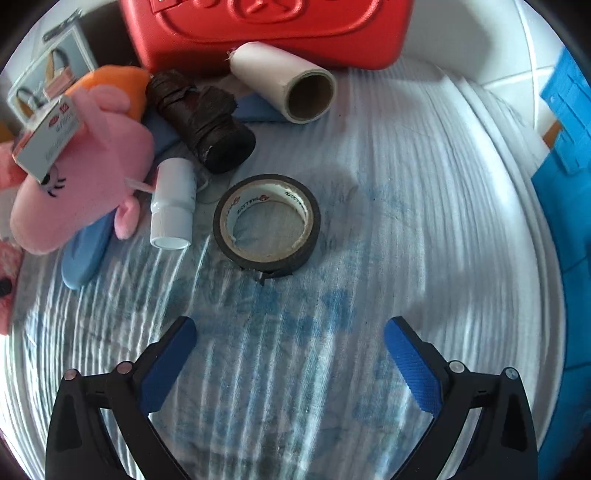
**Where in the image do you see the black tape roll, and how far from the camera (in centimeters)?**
(x=266, y=221), 14 cm

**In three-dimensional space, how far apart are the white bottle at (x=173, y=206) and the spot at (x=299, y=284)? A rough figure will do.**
9 cm

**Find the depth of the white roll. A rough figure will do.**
12 cm

